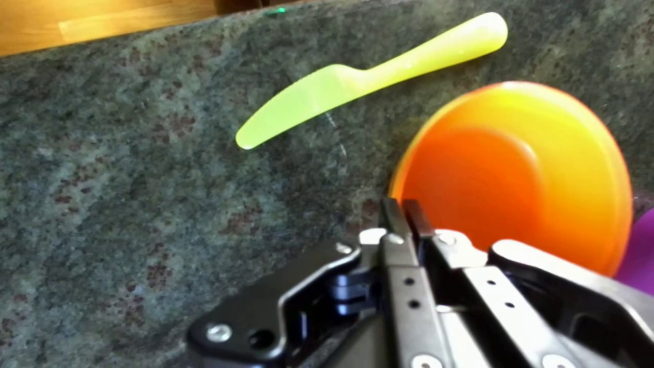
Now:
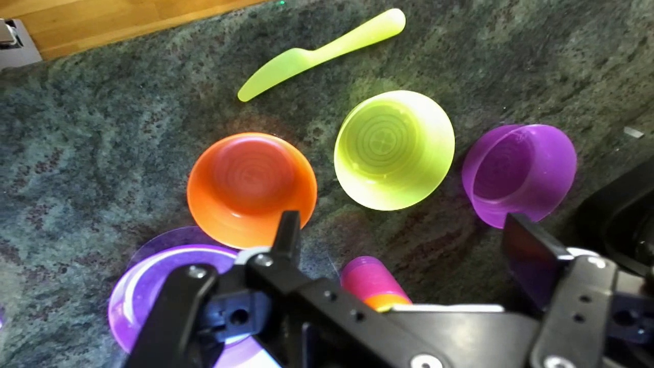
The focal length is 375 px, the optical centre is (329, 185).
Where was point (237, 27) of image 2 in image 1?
[244, 29]
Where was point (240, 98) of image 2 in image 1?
[239, 144]
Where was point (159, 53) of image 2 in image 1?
[107, 64]
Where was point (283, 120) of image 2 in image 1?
[312, 185]
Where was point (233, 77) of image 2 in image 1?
[230, 108]
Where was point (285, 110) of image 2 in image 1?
[316, 167]
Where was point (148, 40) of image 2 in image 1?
[92, 44]
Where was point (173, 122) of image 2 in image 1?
[115, 183]
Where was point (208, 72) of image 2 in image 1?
[188, 98]
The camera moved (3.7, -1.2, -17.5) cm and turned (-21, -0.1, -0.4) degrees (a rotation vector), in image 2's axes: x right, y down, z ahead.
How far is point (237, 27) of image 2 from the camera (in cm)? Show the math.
Same point in image 1: (244, 29)
Lens distortion: small
Corrected for the turn = (244, 29) rotated by (21, 0.1, 0.4) degrees = (223, -173)
Shift in y = -173 - 27 = -200 px
Pixels from centre = -173 - 185 = -358 px
Depth = (focal length × move down - pixels from centre × move ahead) / shift = (375 × (-1.2) - (-358) × (-17.5)) / (-200) = (-450 - 6265) / (-200) = -6715 / (-200) = 33.6 cm
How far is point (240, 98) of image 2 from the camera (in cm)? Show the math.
Same point in image 1: (239, 144)
Lens distortion: small
Corrected for the turn = (239, 144) rotated by (21, 0.1, 0.4) degrees = (230, -9)
Shift in y = -9 - 98 = -107 px
Pixels from centre = -9 - 185 = -194 px
Depth = (focal length × move down - pixels from centre × move ahead) / shift = (375 × (-1.2) - (-194) × (-17.5)) / (-107) = (-450 - 3395) / (-107) = -3845 / (-107) = 35.9 cm
